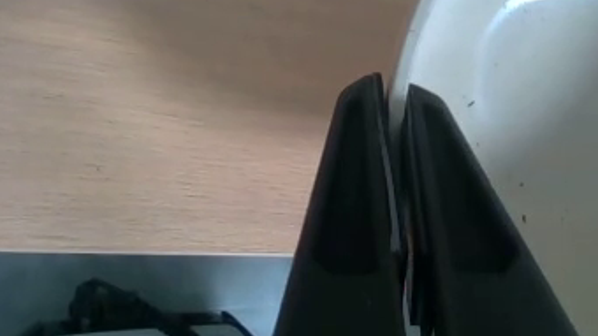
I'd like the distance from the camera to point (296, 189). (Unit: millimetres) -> about 175 millimetres
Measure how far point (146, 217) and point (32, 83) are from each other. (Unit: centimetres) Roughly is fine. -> about 4 centimetres
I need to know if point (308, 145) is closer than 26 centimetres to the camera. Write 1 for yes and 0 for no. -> 1
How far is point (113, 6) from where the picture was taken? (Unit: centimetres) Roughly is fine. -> about 15 centimetres
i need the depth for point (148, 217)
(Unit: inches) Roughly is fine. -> about 6 inches
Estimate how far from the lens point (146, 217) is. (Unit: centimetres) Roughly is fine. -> about 15 centimetres
